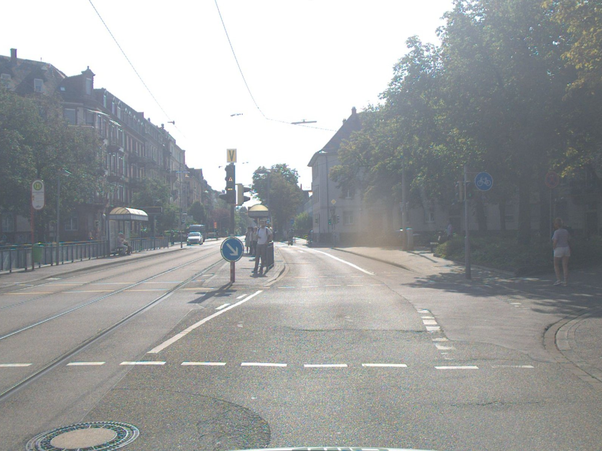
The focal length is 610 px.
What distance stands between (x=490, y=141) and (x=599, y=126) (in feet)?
13.2

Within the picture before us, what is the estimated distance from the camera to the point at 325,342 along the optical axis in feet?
27.7

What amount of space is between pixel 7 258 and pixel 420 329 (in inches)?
711

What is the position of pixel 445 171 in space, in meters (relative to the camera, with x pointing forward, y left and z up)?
(24.68, -5.89, 2.08)

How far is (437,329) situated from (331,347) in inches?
90.7

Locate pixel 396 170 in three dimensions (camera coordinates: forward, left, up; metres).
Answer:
(46.67, -7.33, 4.09)

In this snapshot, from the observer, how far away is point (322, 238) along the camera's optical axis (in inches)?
2889

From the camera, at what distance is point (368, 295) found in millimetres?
14423

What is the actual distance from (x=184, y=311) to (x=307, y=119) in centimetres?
2930

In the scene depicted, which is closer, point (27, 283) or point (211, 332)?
point (211, 332)

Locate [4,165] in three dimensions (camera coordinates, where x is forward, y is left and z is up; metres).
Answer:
(41.75, 20.29, 3.94)

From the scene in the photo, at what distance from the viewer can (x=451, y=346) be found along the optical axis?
26.5 ft

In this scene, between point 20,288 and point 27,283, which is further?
point 27,283

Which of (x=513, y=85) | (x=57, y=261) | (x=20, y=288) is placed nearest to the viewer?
(x=20, y=288)

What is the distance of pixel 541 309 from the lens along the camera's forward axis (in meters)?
11.5

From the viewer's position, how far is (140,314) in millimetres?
11105

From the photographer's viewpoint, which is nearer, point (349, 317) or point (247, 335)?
point (247, 335)

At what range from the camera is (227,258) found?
664 inches

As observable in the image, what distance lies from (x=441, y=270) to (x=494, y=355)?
51.3 ft

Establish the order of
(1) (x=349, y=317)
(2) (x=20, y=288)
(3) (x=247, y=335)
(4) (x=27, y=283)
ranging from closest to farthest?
(3) (x=247, y=335) < (1) (x=349, y=317) < (2) (x=20, y=288) < (4) (x=27, y=283)

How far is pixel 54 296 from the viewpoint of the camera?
14991mm

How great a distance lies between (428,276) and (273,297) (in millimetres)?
8298

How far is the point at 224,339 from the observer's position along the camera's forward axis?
856cm
